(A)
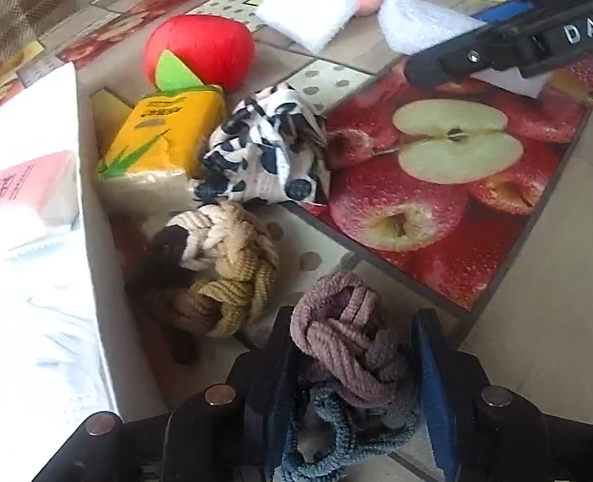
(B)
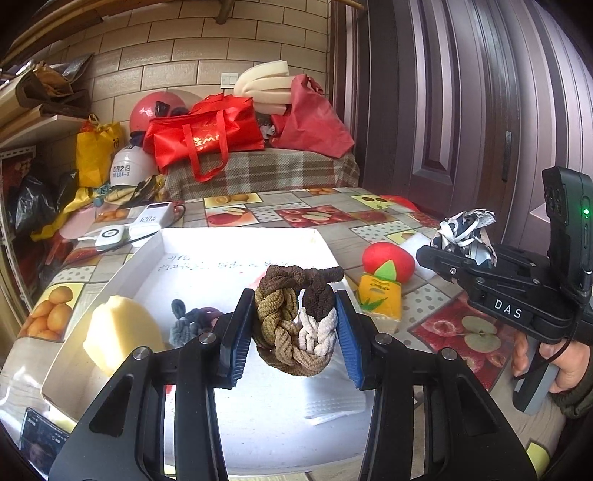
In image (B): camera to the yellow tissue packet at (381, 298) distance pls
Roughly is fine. Around 22 centimetres
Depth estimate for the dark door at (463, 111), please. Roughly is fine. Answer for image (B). Around 54 centimetres
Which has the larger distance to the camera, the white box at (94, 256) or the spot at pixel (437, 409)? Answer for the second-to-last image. The white box at (94, 256)
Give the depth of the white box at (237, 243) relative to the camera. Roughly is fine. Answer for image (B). Around 34 centimetres
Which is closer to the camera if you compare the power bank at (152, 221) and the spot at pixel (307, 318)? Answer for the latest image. The spot at pixel (307, 318)
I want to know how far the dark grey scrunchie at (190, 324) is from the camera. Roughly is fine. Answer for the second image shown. Around 15 centimetres
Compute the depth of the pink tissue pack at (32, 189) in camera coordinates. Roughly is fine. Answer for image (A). Around 18 centimetres
